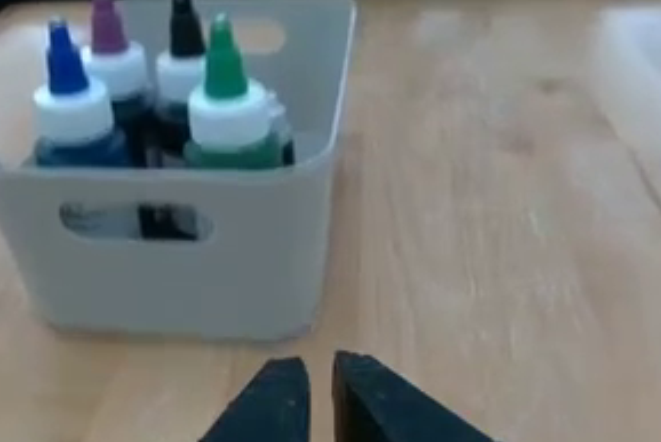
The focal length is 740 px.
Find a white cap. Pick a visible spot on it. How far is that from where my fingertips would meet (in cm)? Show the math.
Where the fingertips would meet: pixel (312, 373), depth ~ 11.0 cm
White cap: pixel (72, 117), depth ~ 26.2 cm
Ahead = object depth - fingertip depth = 26.2 - 11.0 = 15.2 cm
Right of the fingertips ~ -7.1 cm
Down from the fingertips ~ -6.3 cm
Distance = sqrt(ahead**2 + right**2 + down**2) = sqrt(15.2**2 + (-7.1)**2 + (-6.3)**2) = 17.9 cm
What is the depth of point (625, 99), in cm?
44.9
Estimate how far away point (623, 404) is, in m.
0.255
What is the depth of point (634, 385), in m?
0.262
